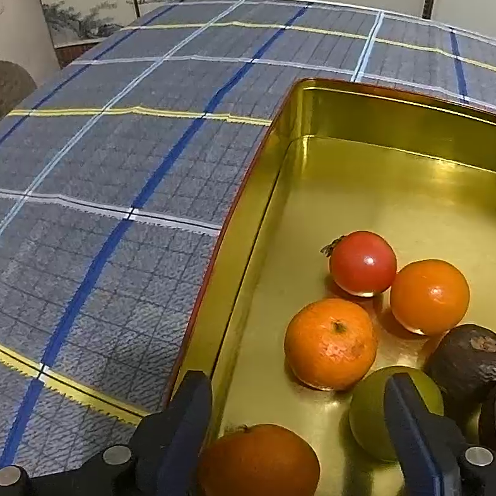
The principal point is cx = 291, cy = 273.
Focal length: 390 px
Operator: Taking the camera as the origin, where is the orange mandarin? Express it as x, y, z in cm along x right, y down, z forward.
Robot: (-1.1, 6.1, 11.2)
